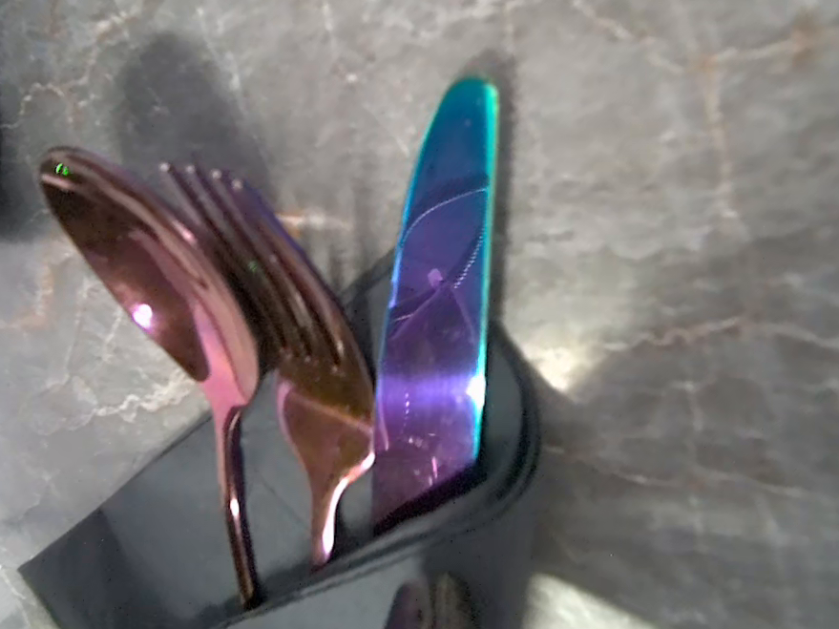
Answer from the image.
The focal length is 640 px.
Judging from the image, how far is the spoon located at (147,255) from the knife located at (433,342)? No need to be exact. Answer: Straight line: 51 millimetres.
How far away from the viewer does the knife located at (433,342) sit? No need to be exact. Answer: I'd say 91 millimetres.
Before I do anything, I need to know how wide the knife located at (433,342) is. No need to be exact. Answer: It's about 14 millimetres across.
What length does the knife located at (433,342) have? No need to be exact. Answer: Probably 59 millimetres.
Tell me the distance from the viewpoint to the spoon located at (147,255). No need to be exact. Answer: I'd say 106 millimetres.
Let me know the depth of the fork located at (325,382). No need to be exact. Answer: Looks like 107 millimetres.
